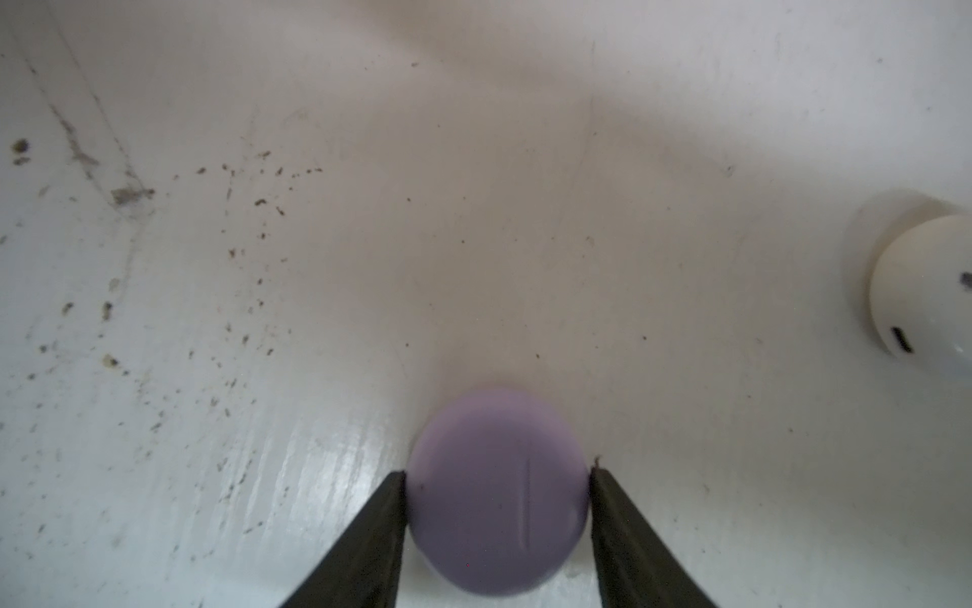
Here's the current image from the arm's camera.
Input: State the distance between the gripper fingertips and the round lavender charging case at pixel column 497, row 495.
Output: 0.4 inches
